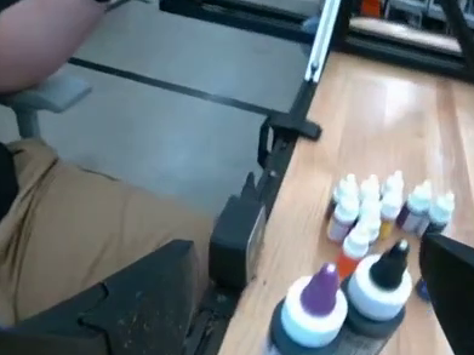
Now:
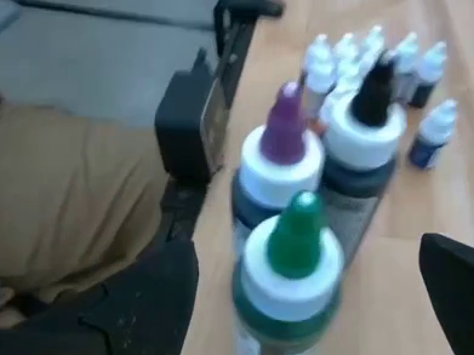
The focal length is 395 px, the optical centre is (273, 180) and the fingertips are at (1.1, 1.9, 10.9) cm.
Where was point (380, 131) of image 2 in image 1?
[394, 292]
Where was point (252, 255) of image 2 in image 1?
out of view
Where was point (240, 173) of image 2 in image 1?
[281, 313]
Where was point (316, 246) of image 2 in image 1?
out of view
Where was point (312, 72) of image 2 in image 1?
[340, 203]
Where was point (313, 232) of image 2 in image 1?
out of view
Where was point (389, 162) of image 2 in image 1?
[399, 312]
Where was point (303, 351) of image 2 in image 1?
out of view
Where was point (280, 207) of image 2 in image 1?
[309, 346]
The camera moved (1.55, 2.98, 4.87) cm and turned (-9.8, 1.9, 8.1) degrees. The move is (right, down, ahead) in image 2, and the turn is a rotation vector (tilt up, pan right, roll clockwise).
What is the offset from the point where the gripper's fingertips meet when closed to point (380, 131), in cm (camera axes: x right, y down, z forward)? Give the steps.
Match in image 1: (394, 292)
Lens distortion: small
With the camera's turn undone = (394, 292) rotated by (9.8, -1.9, -8.1) degrees = (386, 205)
Shift in y = 205 - 131 = 74 px
Pixels from centre = 205 - 180 = 25 px
Depth = (focal length * move down - pixels from centre * move ahead) / shift = (395 * 2.98 - 25 * 4.87) / 74 = (1177.1 - 121.75) / 74 = 1055.35 / 74 = 14.3 cm
Right of the camera = (x - centre x) * depth / focal length = (380 - 273) * 14.3 / 395 = 3.9 cm
Down from the camera = (y - centre y) * depth / focal length = (131 - 180) * 14.3 / 395 = -1.8 cm
From the fingertips = (right, down, depth) - fingertips = (3.9, -1.8, 14.3) - (1.1, 1.9, 10.9) = (2.8, -3.7, 3.4) cm
If I closed now, would that point be between the fingertips? no
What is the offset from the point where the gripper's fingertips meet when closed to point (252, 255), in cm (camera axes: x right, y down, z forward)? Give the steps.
Match in image 1: out of view, so can't triangulate
Estimated depth ~ 10.5 cm
Right of the camera = (x - centre x) * depth / focal length = (252 - 273) * 10.5 / 395 = -0.6 cm
Down from the camera = (y - centre y) * depth / focal length = (255 - 180) * 10.5 / 395 = 2.0 cm
From the fingertips = (right, down, depth) - fingertips = (-0.6, 2.0, 10.5) - (1.1, 1.9, 10.9) = (-1.7, 0.1, -0.4) cm
If I closed now, would that point be between the fingertips? yes
